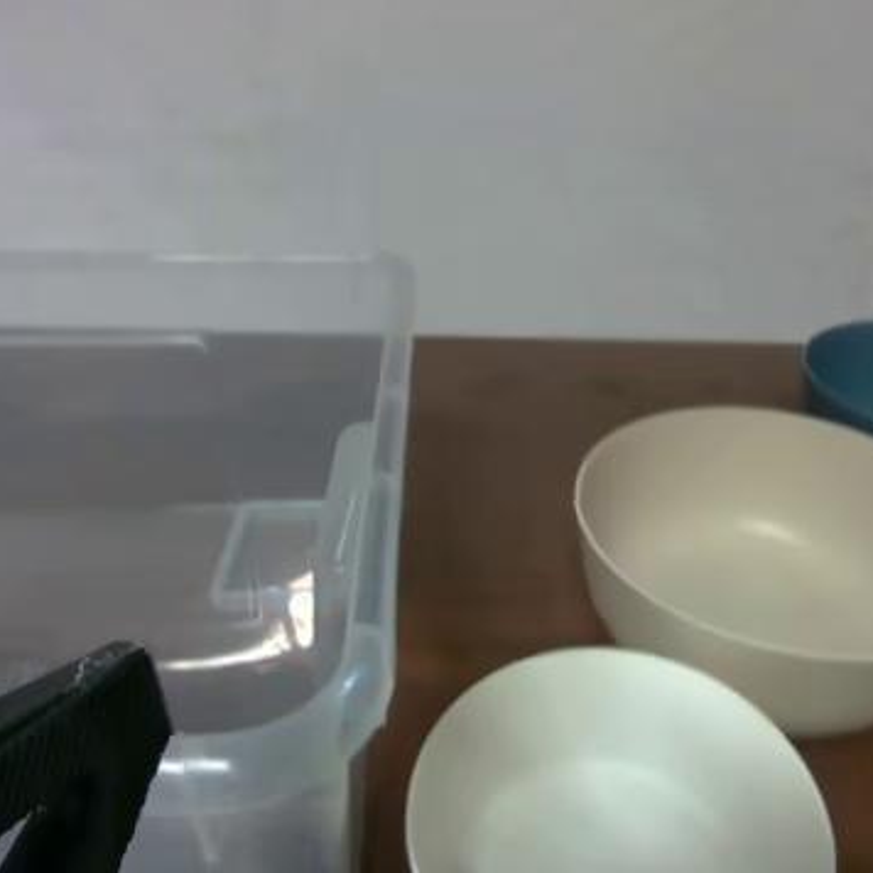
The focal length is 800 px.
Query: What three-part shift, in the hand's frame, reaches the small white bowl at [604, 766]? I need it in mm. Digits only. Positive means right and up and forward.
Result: [+25, -148, +129]
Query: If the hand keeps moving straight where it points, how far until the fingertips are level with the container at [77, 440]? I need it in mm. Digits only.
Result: 268
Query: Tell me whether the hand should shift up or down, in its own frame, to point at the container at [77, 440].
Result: down
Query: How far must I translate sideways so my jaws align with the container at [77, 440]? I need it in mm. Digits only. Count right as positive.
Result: -218
